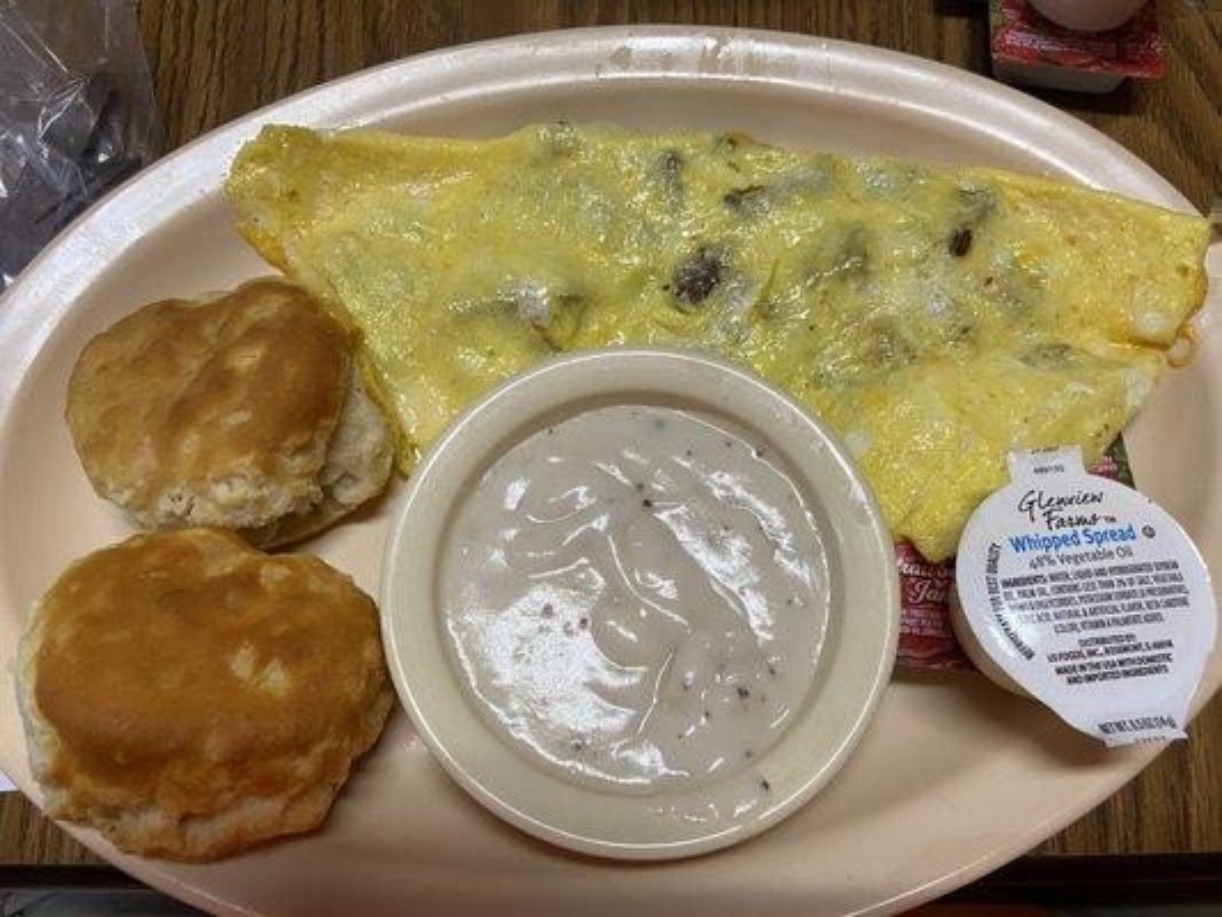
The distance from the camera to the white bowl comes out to 36 centimetres.
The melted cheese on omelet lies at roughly 42 centimetres from the camera.
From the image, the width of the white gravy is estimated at 9 centimetres.
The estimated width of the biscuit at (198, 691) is 8 centimetres.
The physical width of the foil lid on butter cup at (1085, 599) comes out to 5 centimetres.
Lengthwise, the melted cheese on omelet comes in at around 22 centimetres.
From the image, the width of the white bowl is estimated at 11 centimetres.
